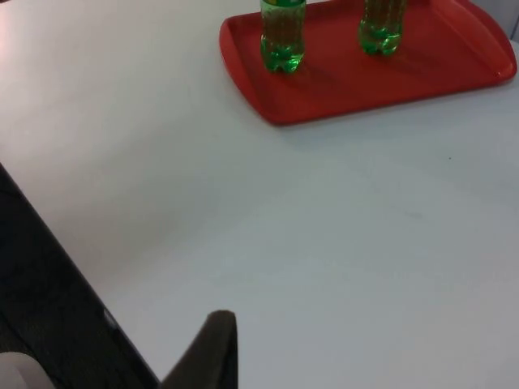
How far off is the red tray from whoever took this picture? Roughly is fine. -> 700 millimetres
